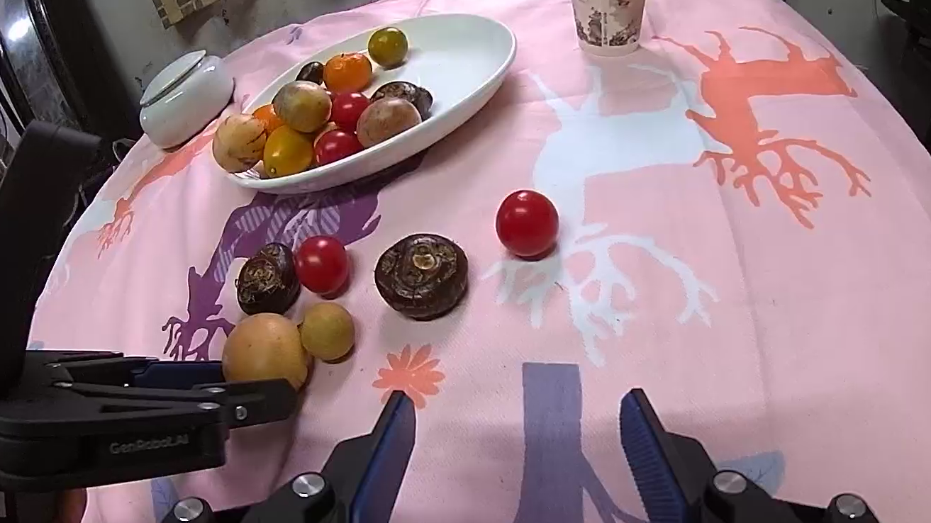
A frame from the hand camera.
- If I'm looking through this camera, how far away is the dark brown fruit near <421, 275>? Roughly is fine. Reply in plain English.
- Looks like 19 centimeters.
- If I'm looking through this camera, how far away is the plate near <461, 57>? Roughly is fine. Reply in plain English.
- Looks like 34 centimeters.
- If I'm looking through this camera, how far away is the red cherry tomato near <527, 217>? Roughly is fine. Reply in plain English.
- Looks like 20 centimeters.
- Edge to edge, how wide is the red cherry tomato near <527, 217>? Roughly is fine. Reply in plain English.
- roughly 3 centimeters
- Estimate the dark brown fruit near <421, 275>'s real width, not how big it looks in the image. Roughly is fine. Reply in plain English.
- 4 centimeters, roughly.
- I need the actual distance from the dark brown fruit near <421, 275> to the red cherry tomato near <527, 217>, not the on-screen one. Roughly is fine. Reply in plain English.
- Best guess: 6 centimeters.
